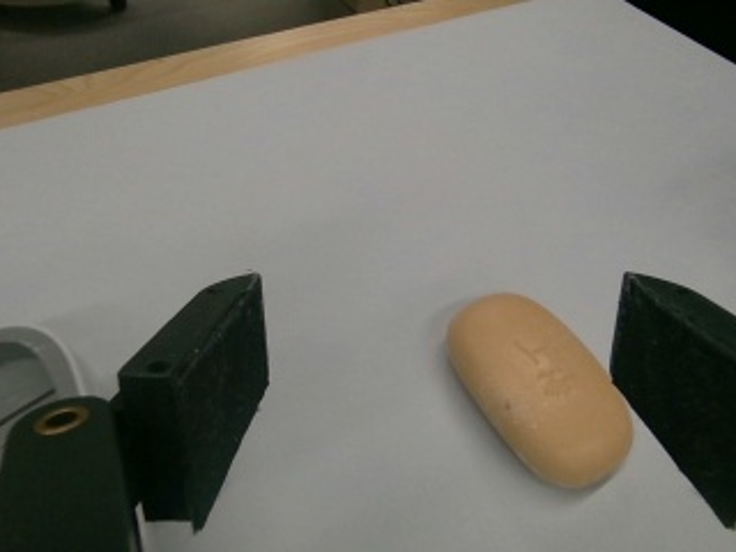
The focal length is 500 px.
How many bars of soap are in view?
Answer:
Just one
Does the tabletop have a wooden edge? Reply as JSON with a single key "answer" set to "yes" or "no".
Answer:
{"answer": "yes"}
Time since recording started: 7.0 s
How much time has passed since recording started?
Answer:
7.0 s
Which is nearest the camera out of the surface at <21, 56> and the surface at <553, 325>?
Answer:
the surface at <553, 325>
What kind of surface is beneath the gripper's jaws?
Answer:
A pale grey-white tabletop
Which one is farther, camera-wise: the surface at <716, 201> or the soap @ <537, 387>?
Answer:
the surface at <716, 201>
